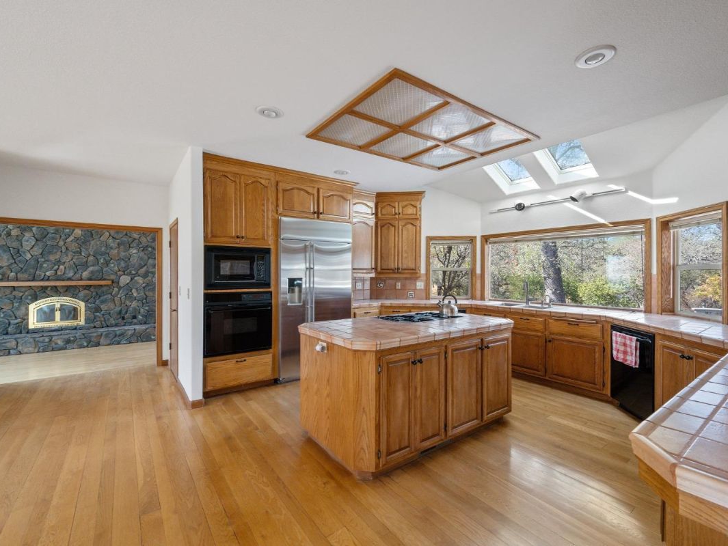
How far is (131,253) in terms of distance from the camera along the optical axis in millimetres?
7275

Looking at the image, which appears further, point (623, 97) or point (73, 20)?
point (623, 97)

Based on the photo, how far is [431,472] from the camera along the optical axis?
217 cm

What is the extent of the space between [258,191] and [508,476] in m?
3.47

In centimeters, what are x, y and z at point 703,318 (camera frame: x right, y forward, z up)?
(306, 305, -41)

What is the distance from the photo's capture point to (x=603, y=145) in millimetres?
3427

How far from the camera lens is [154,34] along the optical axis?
5.56ft

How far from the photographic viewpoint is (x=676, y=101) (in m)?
2.39

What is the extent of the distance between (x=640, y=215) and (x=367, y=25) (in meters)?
3.61

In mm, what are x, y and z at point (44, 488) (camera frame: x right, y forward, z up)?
(-1919, 1999, -1296)

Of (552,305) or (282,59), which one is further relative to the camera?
(552,305)

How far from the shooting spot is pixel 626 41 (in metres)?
1.76

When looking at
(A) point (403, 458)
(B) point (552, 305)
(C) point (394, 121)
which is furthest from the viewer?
(B) point (552, 305)

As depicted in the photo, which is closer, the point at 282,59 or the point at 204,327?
the point at 282,59

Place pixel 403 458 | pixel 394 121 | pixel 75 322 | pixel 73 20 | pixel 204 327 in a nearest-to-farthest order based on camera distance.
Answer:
pixel 73 20 → pixel 403 458 → pixel 394 121 → pixel 204 327 → pixel 75 322

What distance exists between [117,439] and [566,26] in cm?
396

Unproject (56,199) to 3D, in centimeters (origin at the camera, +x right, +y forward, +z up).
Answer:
(-373, 405, 89)

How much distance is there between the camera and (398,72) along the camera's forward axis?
2.01 meters

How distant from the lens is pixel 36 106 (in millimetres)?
2422

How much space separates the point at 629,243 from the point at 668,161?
3.04 ft

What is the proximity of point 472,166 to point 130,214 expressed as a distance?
4.43 metres

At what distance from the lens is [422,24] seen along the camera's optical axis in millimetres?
1639

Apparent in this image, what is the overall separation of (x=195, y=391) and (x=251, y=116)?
2569 millimetres
